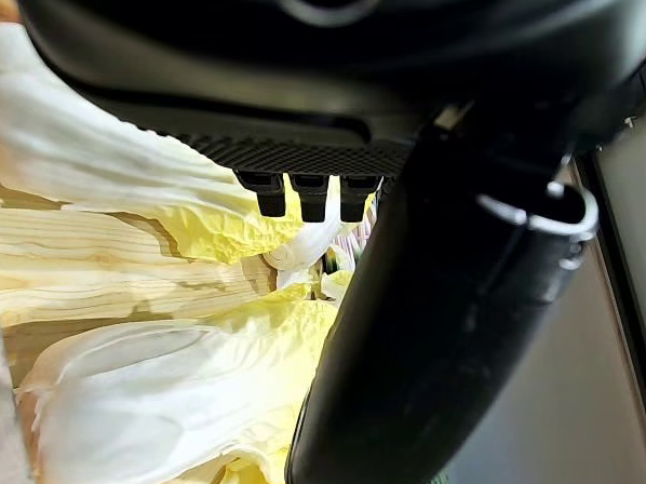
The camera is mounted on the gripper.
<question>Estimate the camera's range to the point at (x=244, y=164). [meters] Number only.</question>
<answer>0.087</answer>
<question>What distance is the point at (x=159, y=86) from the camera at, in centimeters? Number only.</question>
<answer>5.0</answer>
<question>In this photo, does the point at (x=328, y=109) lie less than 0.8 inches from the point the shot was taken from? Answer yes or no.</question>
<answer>No.</answer>
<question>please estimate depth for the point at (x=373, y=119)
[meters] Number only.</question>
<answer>0.052</answer>
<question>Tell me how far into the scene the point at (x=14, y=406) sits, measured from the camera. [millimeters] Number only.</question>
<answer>105</answer>
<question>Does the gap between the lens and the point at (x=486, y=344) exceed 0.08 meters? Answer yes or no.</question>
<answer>No.</answer>
